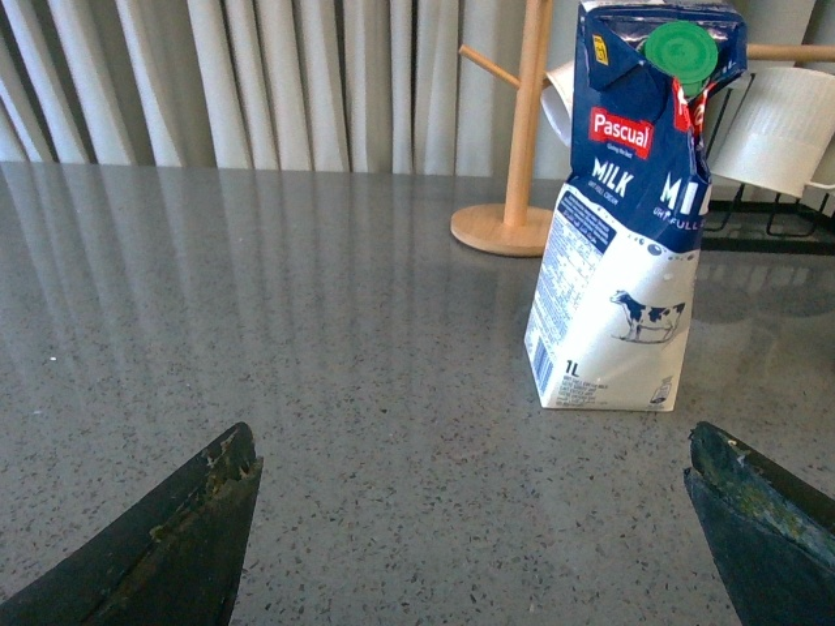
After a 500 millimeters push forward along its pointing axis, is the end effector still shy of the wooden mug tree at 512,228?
nope
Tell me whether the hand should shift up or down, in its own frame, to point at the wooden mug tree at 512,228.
down
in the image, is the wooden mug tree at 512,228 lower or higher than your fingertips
higher
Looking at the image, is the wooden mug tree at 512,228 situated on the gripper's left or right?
right
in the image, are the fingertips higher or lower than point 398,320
lower
